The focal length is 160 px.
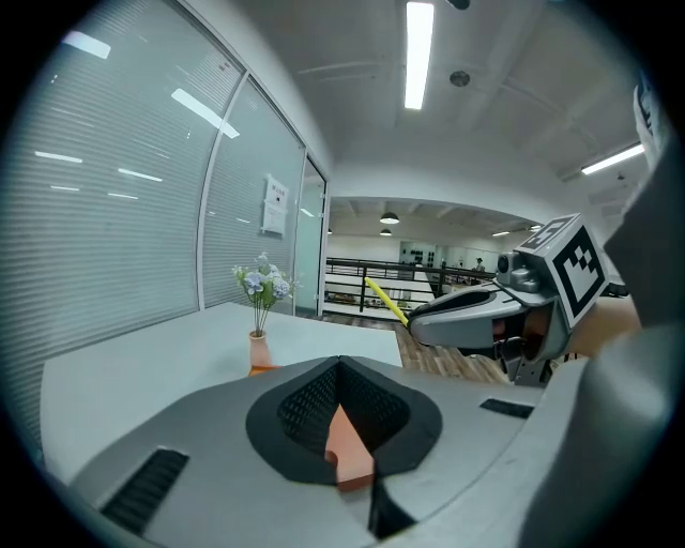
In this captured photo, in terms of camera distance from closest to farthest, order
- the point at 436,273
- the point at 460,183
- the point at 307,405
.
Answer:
the point at 307,405, the point at 460,183, the point at 436,273

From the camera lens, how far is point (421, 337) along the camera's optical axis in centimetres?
13.9

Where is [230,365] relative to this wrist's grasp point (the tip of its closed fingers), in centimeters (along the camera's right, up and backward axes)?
(-34.8, -22.2, -28.0)

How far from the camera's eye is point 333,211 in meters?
4.33

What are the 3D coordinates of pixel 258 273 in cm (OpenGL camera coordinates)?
(-20.8, 0.2, -36.8)

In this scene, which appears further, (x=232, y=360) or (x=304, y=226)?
(x=304, y=226)

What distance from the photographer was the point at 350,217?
4305 mm

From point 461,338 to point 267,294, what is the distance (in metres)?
0.37

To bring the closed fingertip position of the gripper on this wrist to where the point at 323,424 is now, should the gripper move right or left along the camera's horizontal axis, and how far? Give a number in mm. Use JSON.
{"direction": "left", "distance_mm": 19}

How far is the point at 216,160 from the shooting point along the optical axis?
27.62 inches

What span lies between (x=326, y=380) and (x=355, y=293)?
3.37 metres

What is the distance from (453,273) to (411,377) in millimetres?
4161

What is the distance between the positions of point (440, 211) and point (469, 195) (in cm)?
137.4

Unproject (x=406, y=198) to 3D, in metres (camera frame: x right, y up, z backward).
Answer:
(1.126, 1.367, -2.655)

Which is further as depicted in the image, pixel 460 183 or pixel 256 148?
pixel 460 183

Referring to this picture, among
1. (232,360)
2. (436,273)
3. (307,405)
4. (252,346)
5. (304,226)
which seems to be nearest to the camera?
(307,405)

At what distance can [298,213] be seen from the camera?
71.49 inches

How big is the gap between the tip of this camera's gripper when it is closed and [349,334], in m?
0.61

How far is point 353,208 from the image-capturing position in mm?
4076

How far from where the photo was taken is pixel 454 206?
2594mm

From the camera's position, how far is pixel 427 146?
241.5 cm

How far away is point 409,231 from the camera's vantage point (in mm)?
4108

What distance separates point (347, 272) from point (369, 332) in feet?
9.53

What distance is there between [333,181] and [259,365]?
3248 millimetres

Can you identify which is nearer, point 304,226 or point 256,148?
point 256,148

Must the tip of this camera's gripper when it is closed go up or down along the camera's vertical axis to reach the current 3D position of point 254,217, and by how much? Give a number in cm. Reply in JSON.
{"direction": "up", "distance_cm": 49.8}

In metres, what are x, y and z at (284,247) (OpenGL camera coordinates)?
(-0.623, 0.278, -1.625)
